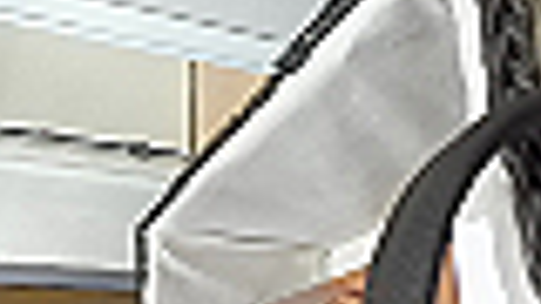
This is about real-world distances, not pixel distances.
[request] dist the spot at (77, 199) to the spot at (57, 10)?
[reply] That's roughly 1.33m.
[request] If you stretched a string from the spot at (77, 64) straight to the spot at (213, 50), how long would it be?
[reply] 0.87m or so.
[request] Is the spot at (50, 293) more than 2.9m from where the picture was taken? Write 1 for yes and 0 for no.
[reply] 0
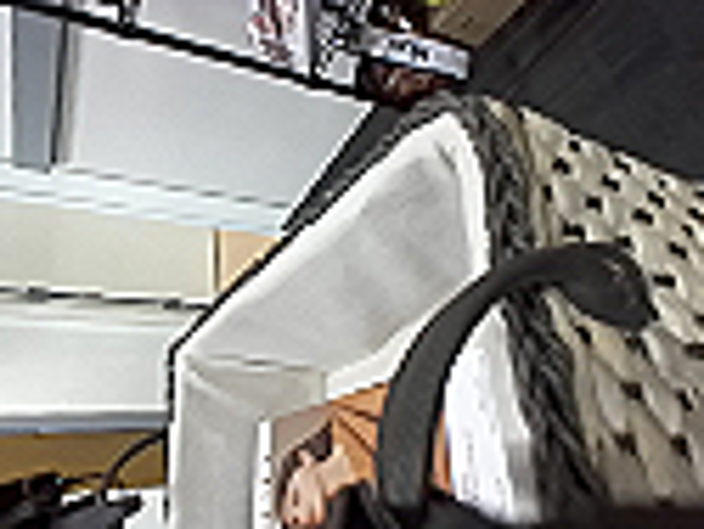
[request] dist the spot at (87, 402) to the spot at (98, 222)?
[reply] That's roughly 1.02m.
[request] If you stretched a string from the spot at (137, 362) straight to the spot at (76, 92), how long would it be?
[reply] 1.81m or so.
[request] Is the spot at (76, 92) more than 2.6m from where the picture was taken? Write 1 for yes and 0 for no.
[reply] 0
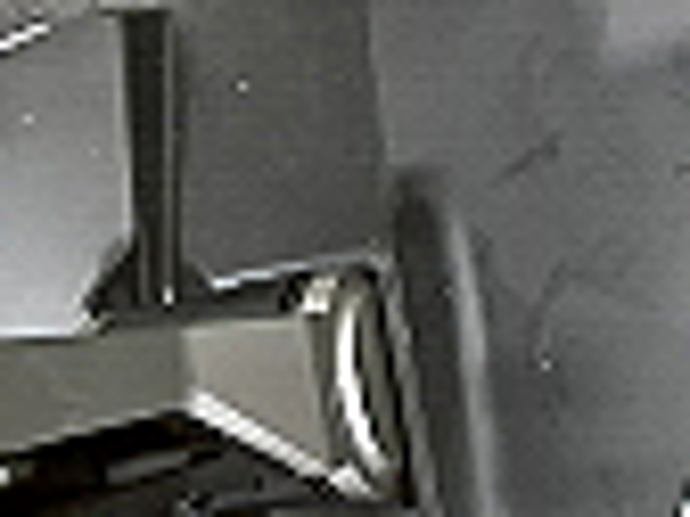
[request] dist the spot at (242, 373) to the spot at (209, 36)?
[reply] That's roughly 0.34m.
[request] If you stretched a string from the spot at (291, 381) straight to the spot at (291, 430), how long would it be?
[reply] 0.02m or so.
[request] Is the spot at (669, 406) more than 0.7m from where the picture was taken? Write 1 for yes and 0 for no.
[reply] 0
